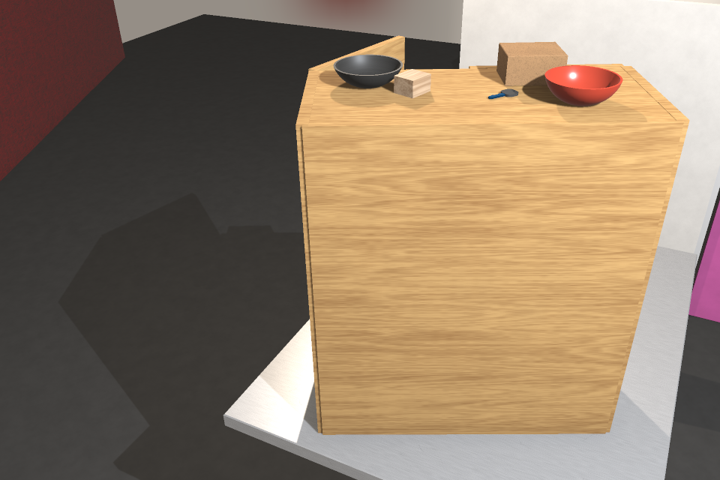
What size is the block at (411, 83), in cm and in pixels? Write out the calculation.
Real span ≈ 5.1 cm
Edges: (394, 83), (430, 83)
Span in pixels = 430 - 394 = 36 px
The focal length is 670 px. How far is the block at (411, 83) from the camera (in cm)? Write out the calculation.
Distance = focal length × real span / span in pixels = 670 × 5.1 / 36 = 94.9 cm
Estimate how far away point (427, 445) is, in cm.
113.3
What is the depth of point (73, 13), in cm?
487.7
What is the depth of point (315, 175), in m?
0.893
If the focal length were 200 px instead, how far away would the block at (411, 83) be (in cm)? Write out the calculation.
Distance = focal length × real span / span in pixels = 200 × 5.1 / 36 = 28.3 cm
